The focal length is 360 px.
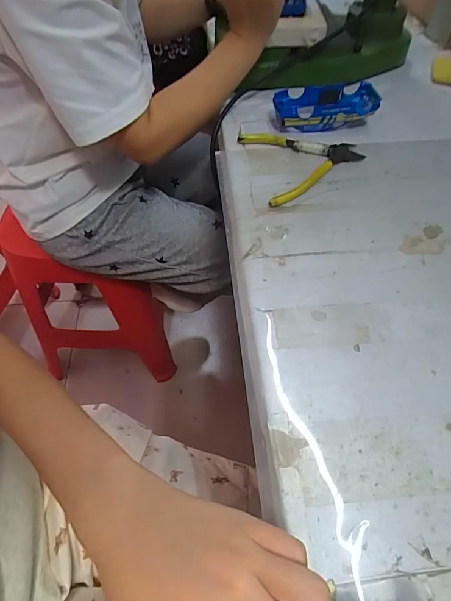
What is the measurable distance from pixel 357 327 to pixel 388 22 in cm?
59.0

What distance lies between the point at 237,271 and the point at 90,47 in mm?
290

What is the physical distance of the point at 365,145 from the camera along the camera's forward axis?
0.47 meters

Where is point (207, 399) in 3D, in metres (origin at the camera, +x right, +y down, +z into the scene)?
(-0.053, 0.291, 1.064)

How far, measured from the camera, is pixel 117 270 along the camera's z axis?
65.6cm

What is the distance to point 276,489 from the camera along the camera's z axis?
0.24 metres

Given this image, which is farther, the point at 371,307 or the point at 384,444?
the point at 371,307

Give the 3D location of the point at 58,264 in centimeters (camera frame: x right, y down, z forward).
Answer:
(-33.0, -7.0, 71.3)

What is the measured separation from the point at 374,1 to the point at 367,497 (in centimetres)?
70.7

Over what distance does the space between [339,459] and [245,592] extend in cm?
11.3

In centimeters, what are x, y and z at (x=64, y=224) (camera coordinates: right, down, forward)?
(-26.9, -12.6, 60.3)

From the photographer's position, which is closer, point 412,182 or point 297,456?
point 297,456

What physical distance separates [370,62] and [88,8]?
451 mm

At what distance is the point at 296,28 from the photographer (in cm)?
53.5

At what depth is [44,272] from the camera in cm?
74.0

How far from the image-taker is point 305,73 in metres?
0.56

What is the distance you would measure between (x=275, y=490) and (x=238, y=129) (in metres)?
0.44

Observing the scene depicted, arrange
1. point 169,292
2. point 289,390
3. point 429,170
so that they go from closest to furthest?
point 289,390
point 429,170
point 169,292

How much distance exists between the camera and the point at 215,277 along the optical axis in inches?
26.22

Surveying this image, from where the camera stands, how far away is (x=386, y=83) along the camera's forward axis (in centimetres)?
59.8

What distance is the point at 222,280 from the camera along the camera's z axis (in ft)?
2.19

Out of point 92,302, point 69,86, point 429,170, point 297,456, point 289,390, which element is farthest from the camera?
point 92,302

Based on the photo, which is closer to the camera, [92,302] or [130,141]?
[130,141]
